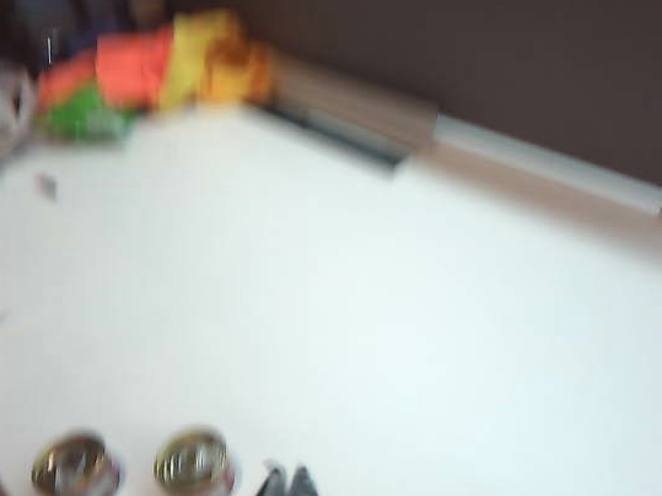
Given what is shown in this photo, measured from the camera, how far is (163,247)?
2.239ft

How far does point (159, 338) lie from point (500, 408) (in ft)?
1.100

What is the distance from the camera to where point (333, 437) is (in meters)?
0.467

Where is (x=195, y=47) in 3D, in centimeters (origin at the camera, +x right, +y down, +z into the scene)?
(-22.6, -33.6, 94.9)

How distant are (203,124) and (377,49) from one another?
1.012ft

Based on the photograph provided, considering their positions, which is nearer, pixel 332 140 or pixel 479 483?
pixel 479 483

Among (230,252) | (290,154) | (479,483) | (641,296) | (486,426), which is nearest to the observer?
(479,483)

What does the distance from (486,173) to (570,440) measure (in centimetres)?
40.5

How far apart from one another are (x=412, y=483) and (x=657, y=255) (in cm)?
38.8

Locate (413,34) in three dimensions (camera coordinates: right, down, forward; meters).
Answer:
(0.113, -0.293, 0.771)

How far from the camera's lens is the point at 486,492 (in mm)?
421

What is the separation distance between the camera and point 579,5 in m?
0.589

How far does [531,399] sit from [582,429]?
0.045 meters

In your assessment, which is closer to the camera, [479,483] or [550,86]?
[479,483]

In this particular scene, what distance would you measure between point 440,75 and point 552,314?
0.387 metres

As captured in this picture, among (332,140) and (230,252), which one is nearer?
(230,252)

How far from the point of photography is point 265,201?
74.3 cm

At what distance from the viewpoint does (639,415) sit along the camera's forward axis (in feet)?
1.512

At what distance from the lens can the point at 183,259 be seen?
661mm

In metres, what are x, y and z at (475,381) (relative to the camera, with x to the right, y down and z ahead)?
(0.131, 0.120, 0.500)

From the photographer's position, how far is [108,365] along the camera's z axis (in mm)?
545

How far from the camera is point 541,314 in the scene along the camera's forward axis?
21.83 inches

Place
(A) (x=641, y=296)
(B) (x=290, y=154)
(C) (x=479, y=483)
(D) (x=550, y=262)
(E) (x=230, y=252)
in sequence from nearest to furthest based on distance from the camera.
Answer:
(C) (x=479, y=483)
(A) (x=641, y=296)
(D) (x=550, y=262)
(E) (x=230, y=252)
(B) (x=290, y=154)
